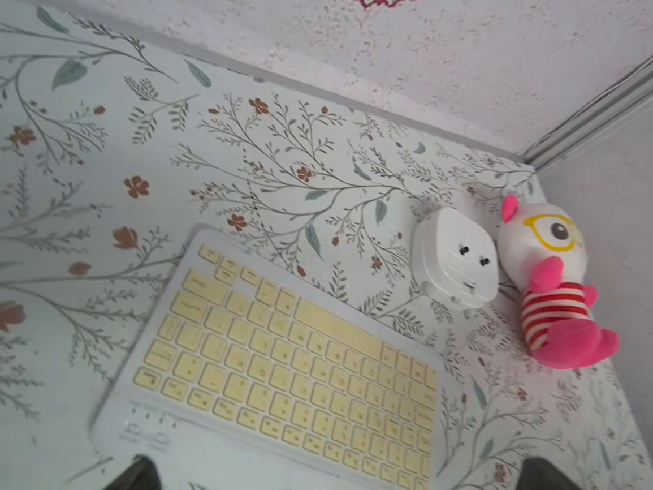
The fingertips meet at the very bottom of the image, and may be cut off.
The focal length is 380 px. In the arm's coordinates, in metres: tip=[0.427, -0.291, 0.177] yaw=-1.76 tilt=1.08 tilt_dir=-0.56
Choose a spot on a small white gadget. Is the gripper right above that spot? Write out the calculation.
Small white gadget: pixel (454, 256)
Where the gripper would land: (191, 483)
Error right in the image ≈ 0.198 m
Error up in the image ≈ 0.178 m
Image right, in the arm's axes = (cos(yaw), sin(yaw)) = (cos(-1.76), sin(-1.76)) = (-0.188, -0.982)
Image up, in the arm's axes = (-sin(yaw), cos(yaw)) = (0.982, -0.188)
Move = error right × image right + error up × image up = 0.198 × (-0.188, -0.982) + 0.178 × (0.982, -0.188) = (0.138, -0.228) m
Goal = tip + move = (0.427, -0.291) + (0.138, -0.228) = (0.565, -0.519) m
Length of the move = √(0.138² + (-0.228)²) = 0.267 m
Lined up (within 0.02 m)? 0.267 ≥ 0.02, so no
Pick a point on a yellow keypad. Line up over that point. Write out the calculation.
Yellow keypad: pixel (269, 364)
Where the gripper would land: (191, 483)
Error right in the image ≈ 0.039 m
Error up in the image ≈ 0.069 m
Image right, in the arm's axes = (cos(yaw), sin(yaw)) = (cos(-1.76), sin(-1.76)) = (-0.188, -0.982)
Image up, in the arm's axes = (-sin(yaw), cos(yaw)) = (0.982, -0.188)
Move = error right × image right + error up × image up = 0.039 × (-0.188, -0.982) + 0.069 × (0.982, -0.188) = (0.060, -0.051) m
Goal = tip + move = (0.427, -0.291) + (0.060, -0.051) = (0.487, -0.342) m
Length of the move = √(0.060² + (-0.051)²) = 0.079 m
Lined up already (within 0.02 m)? 0.079 ≥ 0.02, so no
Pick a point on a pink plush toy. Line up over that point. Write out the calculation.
Pink plush toy: pixel (541, 240)
Where the gripper would land: (191, 483)
Error right in the image ≈ 0.321 m
Error up in the image ≈ 0.225 m
Image right, in the arm's axes = (cos(yaw), sin(yaw)) = (cos(-1.76), sin(-1.76)) = (-0.188, -0.982)
Image up, in the arm's axes = (-sin(yaw), cos(yaw)) = (0.982, -0.188)
Move = error right × image right + error up × image up = 0.321 × (-0.188, -0.982) + 0.225 × (0.982, -0.188) = (0.161, -0.358) m
Goal = tip + move = (0.427, -0.291) + (0.161, -0.358) = (0.588, -0.649) m
Length of the move = √(0.161² + (-0.358)²) = 0.393 m
Lined up already (within 0.02 m)? 0.393 ≥ 0.02, so no
